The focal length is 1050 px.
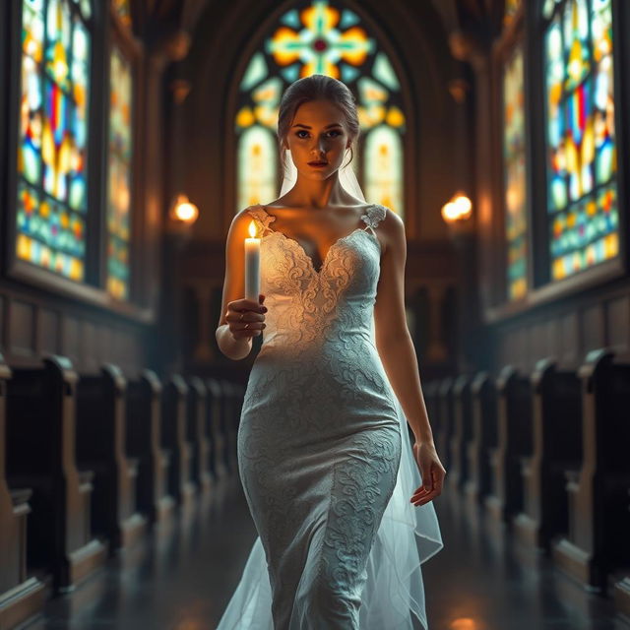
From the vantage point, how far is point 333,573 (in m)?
2.19

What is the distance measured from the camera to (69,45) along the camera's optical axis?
10562 millimetres

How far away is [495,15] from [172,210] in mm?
4994

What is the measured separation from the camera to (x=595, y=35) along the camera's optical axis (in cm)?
959

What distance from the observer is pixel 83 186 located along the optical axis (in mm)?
11031

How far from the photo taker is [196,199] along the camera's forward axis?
15.2 meters

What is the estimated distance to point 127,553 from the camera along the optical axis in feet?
20.8

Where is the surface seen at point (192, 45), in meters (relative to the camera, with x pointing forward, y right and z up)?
(15.29, -1.79, 3.94)

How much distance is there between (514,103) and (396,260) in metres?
11.1

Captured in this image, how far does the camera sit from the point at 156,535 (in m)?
7.16

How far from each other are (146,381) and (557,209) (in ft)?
17.1

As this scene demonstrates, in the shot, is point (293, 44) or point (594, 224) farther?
point (293, 44)

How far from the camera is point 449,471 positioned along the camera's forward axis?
11906 mm

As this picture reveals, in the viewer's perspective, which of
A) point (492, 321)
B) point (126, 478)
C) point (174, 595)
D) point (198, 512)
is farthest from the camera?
point (492, 321)

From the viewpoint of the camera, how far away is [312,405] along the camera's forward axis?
98.3 inches

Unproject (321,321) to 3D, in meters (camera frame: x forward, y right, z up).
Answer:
(2.57, 0.02, -0.02)

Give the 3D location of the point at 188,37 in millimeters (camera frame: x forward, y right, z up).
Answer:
(13945, -1687, 3696)

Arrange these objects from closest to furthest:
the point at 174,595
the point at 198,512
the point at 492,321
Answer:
1. the point at 174,595
2. the point at 198,512
3. the point at 492,321

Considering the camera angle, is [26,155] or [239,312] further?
[26,155]

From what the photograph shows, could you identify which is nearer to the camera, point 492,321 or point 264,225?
point 264,225

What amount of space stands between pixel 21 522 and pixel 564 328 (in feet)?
23.5

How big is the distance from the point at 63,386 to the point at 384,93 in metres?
11.4

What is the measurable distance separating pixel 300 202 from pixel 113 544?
429 cm
